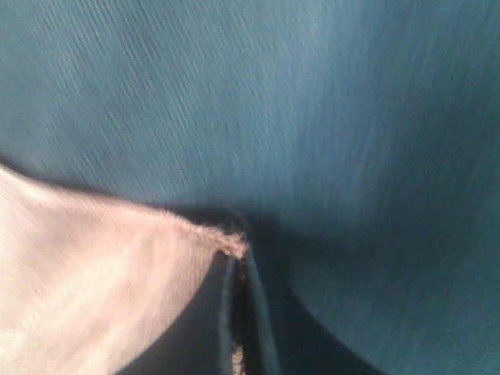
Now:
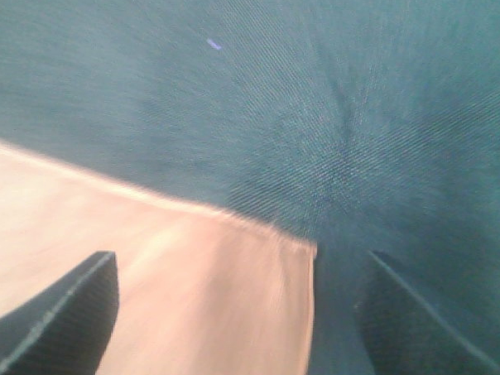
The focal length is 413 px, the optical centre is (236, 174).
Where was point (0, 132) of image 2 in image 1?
out of view
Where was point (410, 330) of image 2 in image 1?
on the gripper
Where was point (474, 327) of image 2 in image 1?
on the gripper
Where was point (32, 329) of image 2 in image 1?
on the gripper
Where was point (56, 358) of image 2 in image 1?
on the gripper
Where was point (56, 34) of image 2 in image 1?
out of view
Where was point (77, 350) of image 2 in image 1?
on the gripper
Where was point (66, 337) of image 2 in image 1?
on the gripper
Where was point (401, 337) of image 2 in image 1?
on the gripper
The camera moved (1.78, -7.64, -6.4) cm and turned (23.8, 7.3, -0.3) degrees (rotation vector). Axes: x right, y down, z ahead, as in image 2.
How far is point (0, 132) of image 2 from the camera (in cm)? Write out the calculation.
Match in image 1: out of view, so can't triangulate
Estimated depth: about 26.3 cm
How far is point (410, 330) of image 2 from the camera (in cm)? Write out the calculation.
Match in image 1: it moves with the camera, so can't triangulate
Estimated depth: about 9.0 cm
